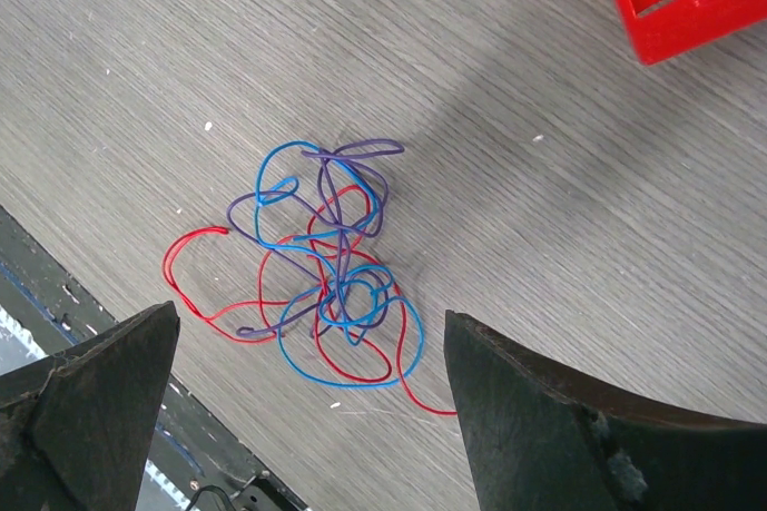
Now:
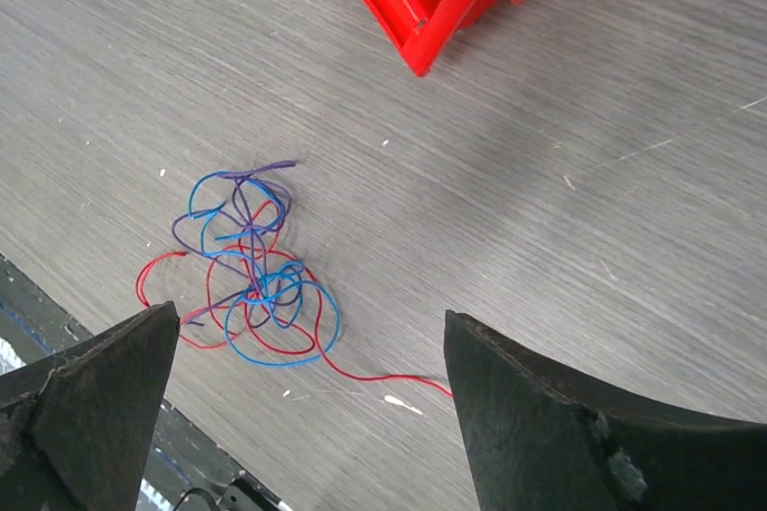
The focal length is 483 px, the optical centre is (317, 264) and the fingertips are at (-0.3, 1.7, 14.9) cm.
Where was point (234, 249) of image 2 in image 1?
[302, 241]
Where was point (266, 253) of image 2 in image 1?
[344, 252]
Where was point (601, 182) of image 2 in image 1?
out of view
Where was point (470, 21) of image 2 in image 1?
out of view
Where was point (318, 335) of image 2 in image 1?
[399, 358]
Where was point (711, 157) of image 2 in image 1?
out of view
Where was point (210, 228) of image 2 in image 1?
[268, 207]
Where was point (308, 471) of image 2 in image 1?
[348, 486]
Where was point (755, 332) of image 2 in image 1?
out of view
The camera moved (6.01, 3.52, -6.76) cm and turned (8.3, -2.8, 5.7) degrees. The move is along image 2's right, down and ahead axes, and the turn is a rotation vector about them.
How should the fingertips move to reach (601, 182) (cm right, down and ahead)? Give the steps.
In image 1: out of view, so can't triangulate
Estimated depth: about 22.6 cm
Right of the camera = (x - centre x) * depth / focal length = (601 - 317) * 22.6 / 483 = 13.3 cm
Down from the camera = (y - centre y) * depth / focal length = (182 - 264) * 22.6 / 483 = -3.8 cm
Offset = (right, down, depth) - fingertips = (13.3, -3.8, 22.6) - (-0.3, 1.7, 14.9) = (13.6, -5.5, 7.7) cm
Between the fingers? no
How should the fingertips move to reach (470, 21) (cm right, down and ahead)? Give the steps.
In image 1: out of view, so can't triangulate
Estimated depth: about 19.2 cm
Right of the camera = (x - centre x) * depth / focal length = (470 - 317) * 19.2 / 483 = 6.1 cm
Down from the camera = (y - centre y) * depth / focal length = (21 - 264) * 19.2 / 483 = -9.7 cm
Offset = (right, down, depth) - fingertips = (6.1, -9.7, 19.2) - (-0.3, 1.7, 14.9) = (6.4, -11.4, 4.3) cm
Between the fingers? no
